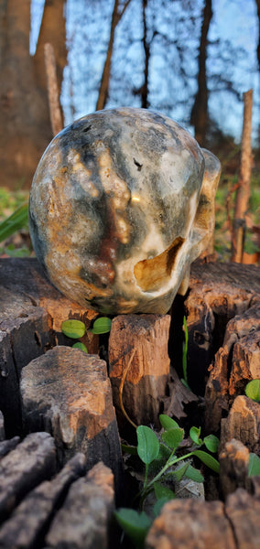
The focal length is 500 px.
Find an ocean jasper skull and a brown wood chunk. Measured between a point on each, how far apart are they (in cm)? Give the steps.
Ocean jasper skull: pixel (123, 210), depth ≈ 19.2 cm
Brown wood chunk: pixel (72, 404), depth ≈ 16.3 cm
Gap across the image ≈ 6.8 cm
Depth gap = 19.2 - 16.3 = 2.9 cm
Distance = √(gap across the image² + depth gap²) = √(6.8² + 2.9²) = 7.4 cm
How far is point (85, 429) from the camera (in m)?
0.162
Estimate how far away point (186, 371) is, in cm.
24.4
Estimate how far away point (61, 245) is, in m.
0.202
